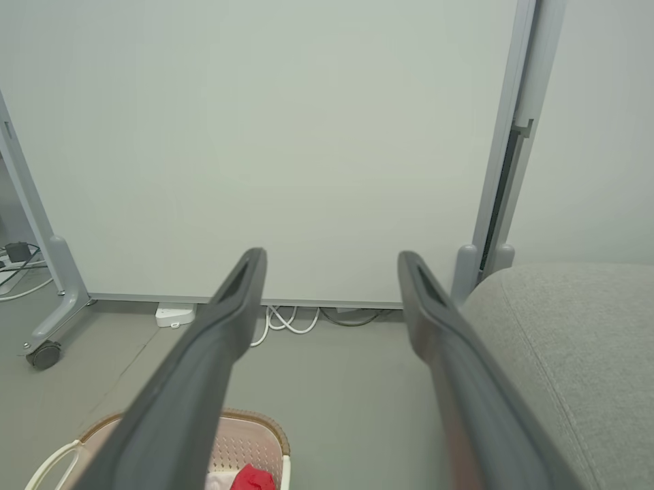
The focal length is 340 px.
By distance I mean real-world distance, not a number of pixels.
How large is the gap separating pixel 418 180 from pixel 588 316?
0.39 meters

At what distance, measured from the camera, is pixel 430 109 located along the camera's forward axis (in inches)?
23.18

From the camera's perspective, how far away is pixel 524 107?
0.57m

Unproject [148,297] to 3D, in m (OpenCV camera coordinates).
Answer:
(-0.454, 0.134, 0.851)

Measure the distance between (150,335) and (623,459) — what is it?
2.928 ft

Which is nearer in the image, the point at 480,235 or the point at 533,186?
the point at 533,186

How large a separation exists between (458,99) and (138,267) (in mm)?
788

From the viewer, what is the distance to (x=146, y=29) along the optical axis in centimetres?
56.4

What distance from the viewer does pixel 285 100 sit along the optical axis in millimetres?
601

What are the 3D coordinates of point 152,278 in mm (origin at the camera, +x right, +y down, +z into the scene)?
(-427, 82, 822)

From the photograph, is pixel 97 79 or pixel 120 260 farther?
pixel 120 260

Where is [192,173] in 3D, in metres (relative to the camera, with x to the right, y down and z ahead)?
(-0.275, -0.147, 0.682)

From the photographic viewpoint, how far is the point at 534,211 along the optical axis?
66.3 cm

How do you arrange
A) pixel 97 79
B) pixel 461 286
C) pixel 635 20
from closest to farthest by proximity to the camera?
pixel 635 20 < pixel 97 79 < pixel 461 286

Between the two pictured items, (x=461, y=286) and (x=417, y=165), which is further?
(x=461, y=286)

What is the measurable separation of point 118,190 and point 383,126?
1.869 ft

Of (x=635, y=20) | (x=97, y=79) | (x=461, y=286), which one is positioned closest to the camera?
(x=635, y=20)

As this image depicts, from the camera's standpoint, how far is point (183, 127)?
2.095ft

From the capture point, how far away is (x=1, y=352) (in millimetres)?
784

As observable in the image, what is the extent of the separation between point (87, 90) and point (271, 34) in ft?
1.21

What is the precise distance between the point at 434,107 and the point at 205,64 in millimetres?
414

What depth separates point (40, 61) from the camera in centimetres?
60.0

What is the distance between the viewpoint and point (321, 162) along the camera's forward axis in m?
0.65
